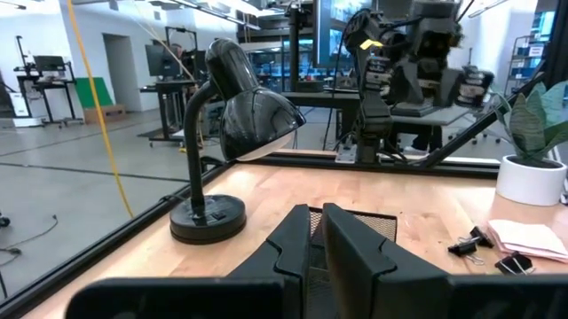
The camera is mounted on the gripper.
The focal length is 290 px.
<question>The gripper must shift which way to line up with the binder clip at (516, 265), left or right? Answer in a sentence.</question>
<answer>For the binder clip at (516, 265), it's right.</answer>
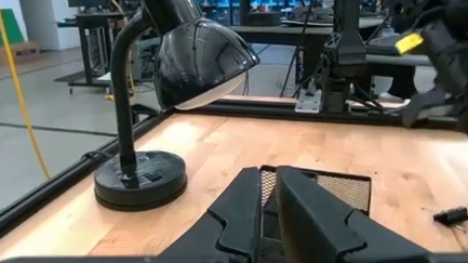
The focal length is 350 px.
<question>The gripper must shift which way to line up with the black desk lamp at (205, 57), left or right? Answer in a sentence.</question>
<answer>For the black desk lamp at (205, 57), it's left.</answer>
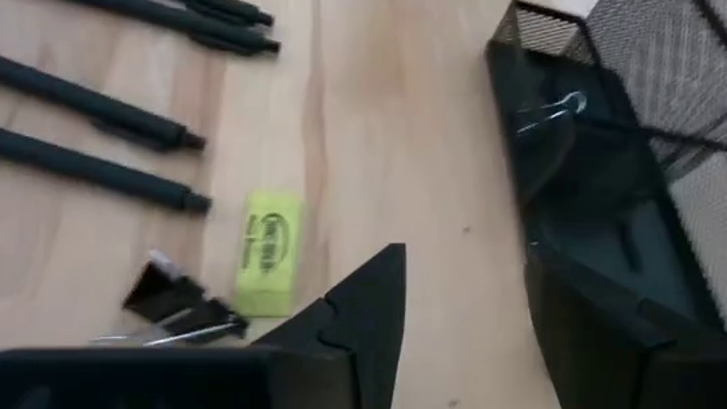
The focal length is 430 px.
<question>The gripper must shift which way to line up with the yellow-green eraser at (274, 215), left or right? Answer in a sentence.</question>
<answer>For the yellow-green eraser at (274, 215), it's left.</answer>
